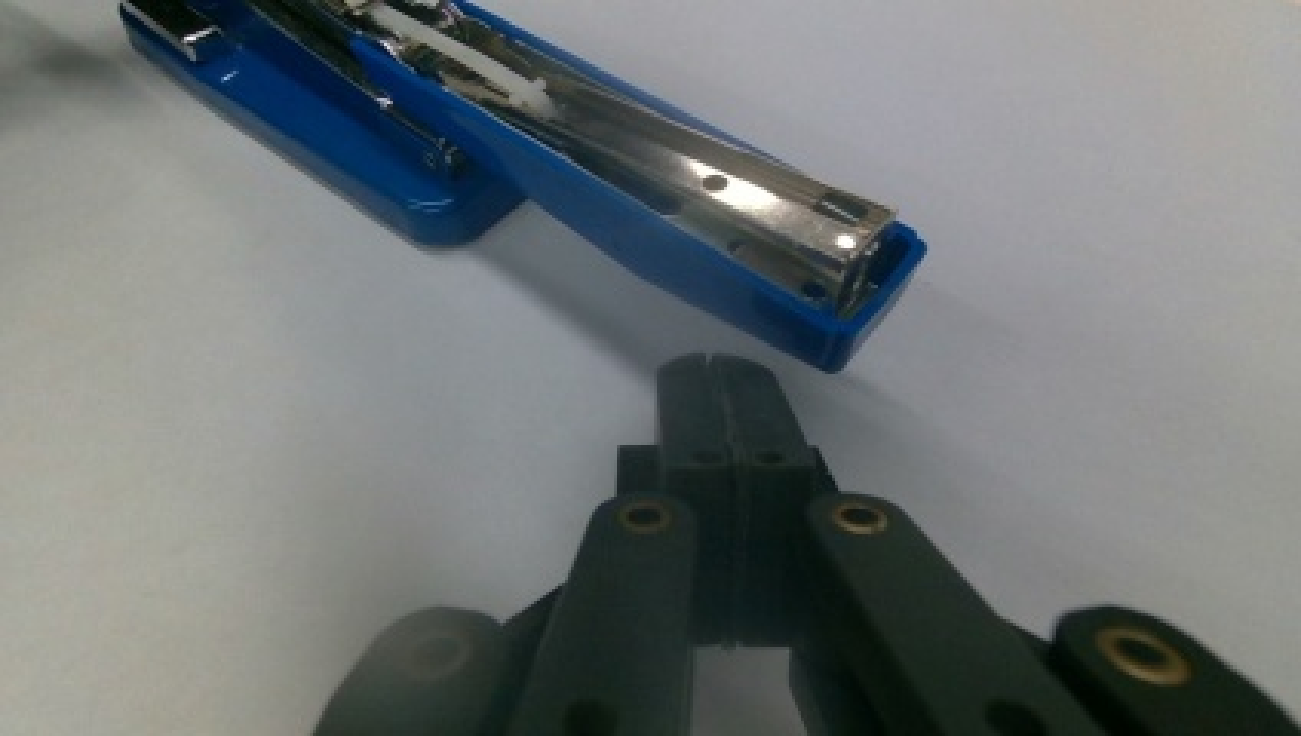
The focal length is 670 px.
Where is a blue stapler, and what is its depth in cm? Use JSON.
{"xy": [428, 105], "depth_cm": 12.9}
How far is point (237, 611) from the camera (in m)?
0.105
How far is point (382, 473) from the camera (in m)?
0.117
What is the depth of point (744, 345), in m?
0.132
